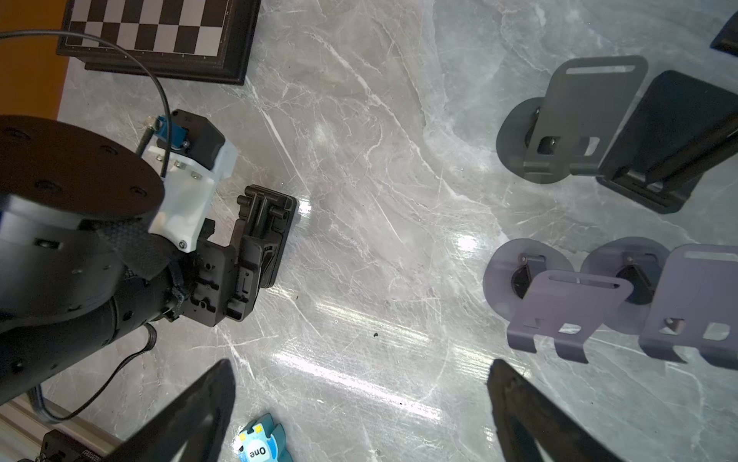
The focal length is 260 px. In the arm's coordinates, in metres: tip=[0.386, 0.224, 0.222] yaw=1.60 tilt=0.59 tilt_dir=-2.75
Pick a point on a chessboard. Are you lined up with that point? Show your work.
Chessboard: pixel (190, 39)
Where the gripper would land: (404, 289)
Offset right in the image ≈ -0.274 m
Offset up in the image ≈ 0.298 m
Image right, in the arm's axes = (cos(yaw), sin(yaw)) = (cos(1.60), sin(1.60)) = (-0.029, 1.000)
Image up, in the arm's axes = (-sin(yaw), cos(yaw)) = (-1.000, -0.029)
Move = offset right × image right + offset up × image up = -0.274 × (-0.029, 1.000) + 0.298 × (-1.000, -0.029) = (-0.290, -0.283) m
Target = tip + move = (0.386, 0.224) + (-0.290, -0.283) = (0.096, -0.059) m
Distance to move = √((-0.290)² + (-0.283)²) = 0.405 m
Lined up (within 0.02 m)? 0.405 ≥ 0.02, so no
